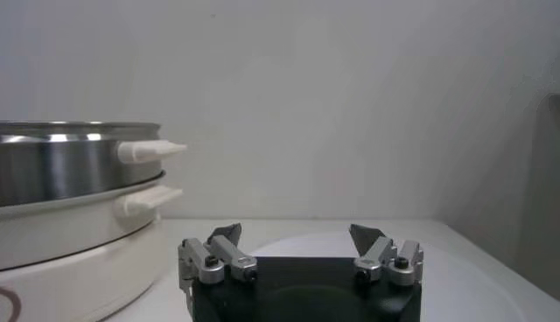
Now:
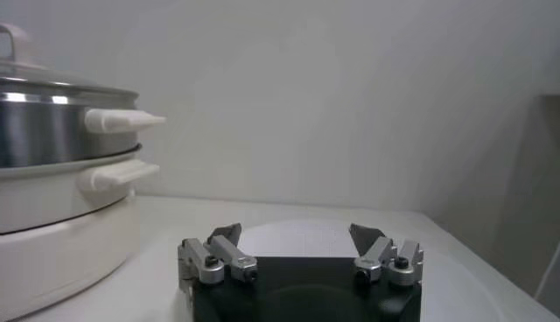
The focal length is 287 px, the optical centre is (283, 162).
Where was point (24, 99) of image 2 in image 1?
[65, 139]
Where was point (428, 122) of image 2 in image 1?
[435, 130]
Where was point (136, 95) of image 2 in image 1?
[158, 127]
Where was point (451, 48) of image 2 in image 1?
[452, 58]
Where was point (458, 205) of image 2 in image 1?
[474, 210]
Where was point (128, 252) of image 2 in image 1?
[156, 273]
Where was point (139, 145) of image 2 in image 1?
[163, 172]
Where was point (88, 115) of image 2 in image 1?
[120, 148]
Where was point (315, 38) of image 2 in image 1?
[319, 59]
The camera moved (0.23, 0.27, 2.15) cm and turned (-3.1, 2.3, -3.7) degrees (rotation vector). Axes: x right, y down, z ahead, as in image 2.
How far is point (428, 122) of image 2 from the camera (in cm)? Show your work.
Match in image 1: (435, 130)
Lens distortion: small
Without the rotation = (435, 130) rotated by (3.1, -2.3, 3.7) degrees = (424, 124)
Disparity in x = 424 - 428 = -4 px, too small to triangulate
Depth by eye ≈ 60.4 cm
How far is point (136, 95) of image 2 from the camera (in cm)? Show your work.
Match in image 1: (158, 127)
Lens distortion: small
Without the rotation = (158, 127) rotated by (3.1, -2.3, 3.7) degrees = (146, 102)
Disparity in x = 146 - 136 = 10 px
Pixels from centre = 146 - 283 = -137 px
Depth = (focal length × move right - pixels from centre × move ahead) / disparity = (287 × 0.23 - (-137) × 2.15) / 10 = (66.01 - (-294.55)) / 10 = 360.56 / 10 = 36.1 cm
